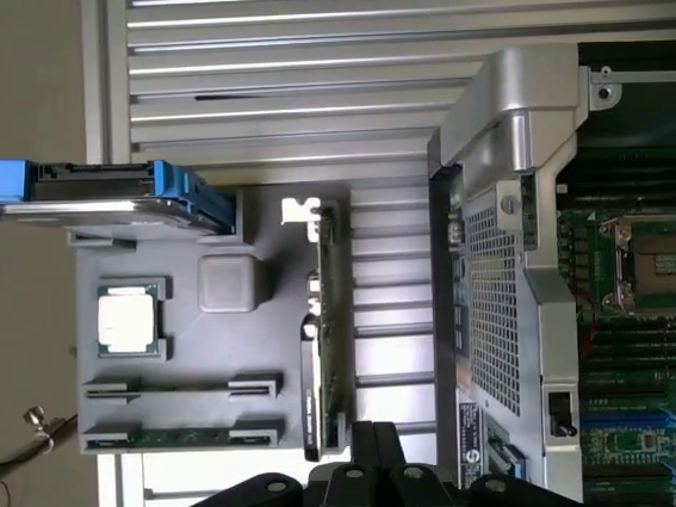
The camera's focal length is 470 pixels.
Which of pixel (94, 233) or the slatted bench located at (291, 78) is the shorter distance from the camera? pixel (94, 233)
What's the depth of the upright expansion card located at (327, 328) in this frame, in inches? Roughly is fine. 12 inches
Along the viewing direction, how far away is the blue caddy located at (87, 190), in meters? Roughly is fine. 0.23 meters
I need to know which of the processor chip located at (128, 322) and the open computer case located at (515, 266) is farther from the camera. the processor chip
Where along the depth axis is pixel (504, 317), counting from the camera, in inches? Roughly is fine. 10 inches
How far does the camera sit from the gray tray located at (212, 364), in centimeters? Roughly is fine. 37 centimeters
